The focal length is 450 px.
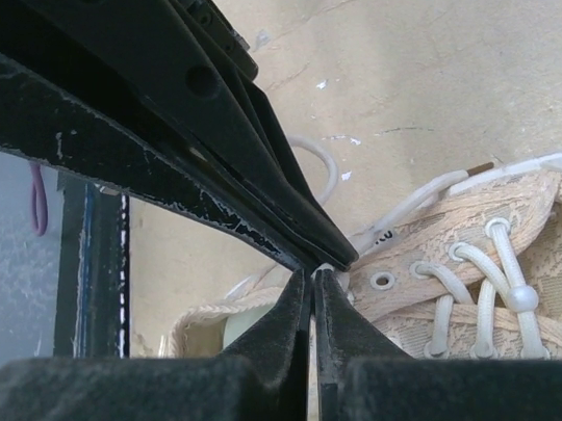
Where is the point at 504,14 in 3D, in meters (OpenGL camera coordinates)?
(0.115, 0.102, -0.227)

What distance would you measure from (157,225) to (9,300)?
0.271 m

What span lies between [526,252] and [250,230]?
104 mm

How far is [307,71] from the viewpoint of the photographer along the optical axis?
315mm

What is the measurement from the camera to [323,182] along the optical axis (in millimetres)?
281

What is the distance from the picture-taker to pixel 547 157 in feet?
0.515

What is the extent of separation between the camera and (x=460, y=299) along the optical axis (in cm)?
15.4

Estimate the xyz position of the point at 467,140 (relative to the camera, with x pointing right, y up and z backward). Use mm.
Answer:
(95, 36, -224)

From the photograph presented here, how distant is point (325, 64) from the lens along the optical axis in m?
0.305

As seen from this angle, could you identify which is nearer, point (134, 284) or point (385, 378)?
point (385, 378)

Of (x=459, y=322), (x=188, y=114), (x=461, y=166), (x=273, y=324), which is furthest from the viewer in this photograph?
(x=461, y=166)

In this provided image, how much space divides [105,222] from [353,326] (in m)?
0.397

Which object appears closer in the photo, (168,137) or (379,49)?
(168,137)

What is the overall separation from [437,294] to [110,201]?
1.200 ft

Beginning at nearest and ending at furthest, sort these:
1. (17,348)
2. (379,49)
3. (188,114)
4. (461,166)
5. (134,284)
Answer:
(188,114) < (461,166) < (379,49) < (134,284) < (17,348)

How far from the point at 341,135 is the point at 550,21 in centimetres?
12.4

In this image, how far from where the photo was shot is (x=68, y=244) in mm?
479

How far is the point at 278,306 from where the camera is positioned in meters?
0.107

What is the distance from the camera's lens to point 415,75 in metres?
0.255

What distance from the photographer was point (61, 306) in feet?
1.497

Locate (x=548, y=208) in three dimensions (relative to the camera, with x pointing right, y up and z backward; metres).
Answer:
(0.092, 0.001, -0.147)

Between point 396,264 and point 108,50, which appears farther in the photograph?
point 396,264

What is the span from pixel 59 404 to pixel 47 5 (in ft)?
0.280
